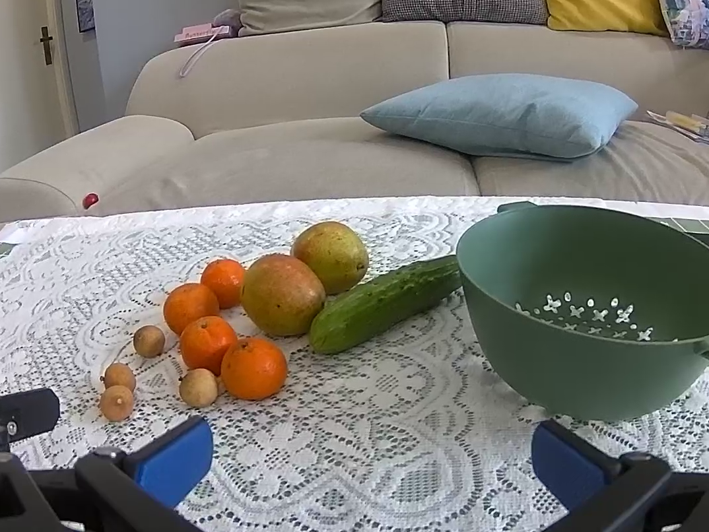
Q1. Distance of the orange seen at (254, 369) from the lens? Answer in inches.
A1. 12.3 inches.

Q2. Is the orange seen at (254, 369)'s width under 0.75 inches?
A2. No.

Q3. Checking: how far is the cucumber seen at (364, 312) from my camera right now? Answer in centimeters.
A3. 36.2 centimeters.

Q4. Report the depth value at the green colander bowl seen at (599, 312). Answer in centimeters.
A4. 38.1 centimeters.

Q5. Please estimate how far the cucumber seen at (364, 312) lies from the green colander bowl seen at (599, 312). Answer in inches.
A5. 7.6 inches.

